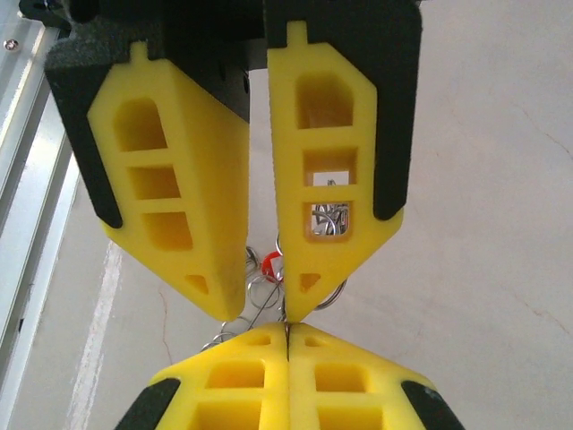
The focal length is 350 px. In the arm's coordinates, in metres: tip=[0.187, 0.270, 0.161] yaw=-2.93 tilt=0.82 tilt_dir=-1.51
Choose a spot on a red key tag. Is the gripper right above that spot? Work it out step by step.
Red key tag: pixel (270, 263)
Going straight down, the gripper lands at: (254, 339)
Error right in the picture ~ 0.010 m
Error up in the picture ~ 0.050 m
Picture right, in the arm's axes = (cos(yaw), sin(yaw)) = (cos(-2.93), sin(-2.93)) = (-0.978, -0.210)
Picture up, in the arm's axes = (-sin(yaw), cos(yaw)) = (0.210, -0.978)
Move = error right * picture right + error up * picture up = 0.010 * (-0.978, -0.210) + 0.050 * (0.210, -0.978) = (0.001, -0.051) m
Target = tip + move = (0.187, 0.270) + (0.001, -0.051) = (0.188, 0.219) m
Length of the move = sqrt(0.001**2 + (-0.051)**2) = 0.051 m
Lined up (within 0.02 m)? 0.051 >= 0.02, so no
